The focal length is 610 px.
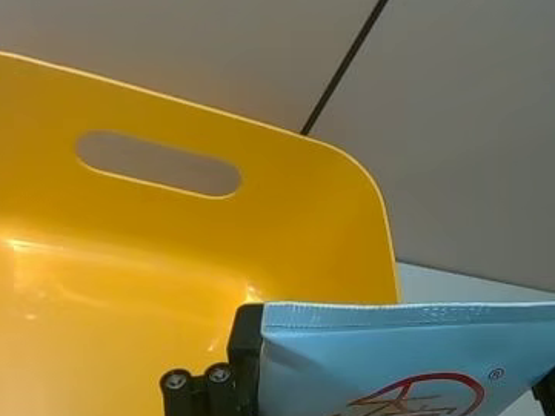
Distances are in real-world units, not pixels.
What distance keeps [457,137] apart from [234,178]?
0.13 m

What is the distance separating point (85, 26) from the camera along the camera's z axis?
0.913 feet

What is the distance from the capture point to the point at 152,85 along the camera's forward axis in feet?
1.00

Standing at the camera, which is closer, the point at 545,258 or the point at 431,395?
the point at 431,395

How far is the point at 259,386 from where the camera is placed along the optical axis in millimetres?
146

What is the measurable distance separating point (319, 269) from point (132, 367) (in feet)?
0.36

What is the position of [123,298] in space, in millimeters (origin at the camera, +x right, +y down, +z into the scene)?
(-83, 49, 344)

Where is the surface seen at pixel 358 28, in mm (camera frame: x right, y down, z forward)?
(37, -82, 273)

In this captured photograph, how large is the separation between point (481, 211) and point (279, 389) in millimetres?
287

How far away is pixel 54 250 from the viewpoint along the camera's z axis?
13.53 inches

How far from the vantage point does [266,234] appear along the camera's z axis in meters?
0.35

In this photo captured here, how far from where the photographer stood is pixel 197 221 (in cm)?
34.1

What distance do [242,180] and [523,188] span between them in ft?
0.59

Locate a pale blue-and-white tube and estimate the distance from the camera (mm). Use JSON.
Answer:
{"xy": [440, 327], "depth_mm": 122}

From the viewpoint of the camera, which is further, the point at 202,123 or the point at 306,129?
the point at 306,129

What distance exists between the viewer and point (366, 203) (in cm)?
29.9

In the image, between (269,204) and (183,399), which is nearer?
(183,399)

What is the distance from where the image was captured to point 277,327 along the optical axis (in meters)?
0.12
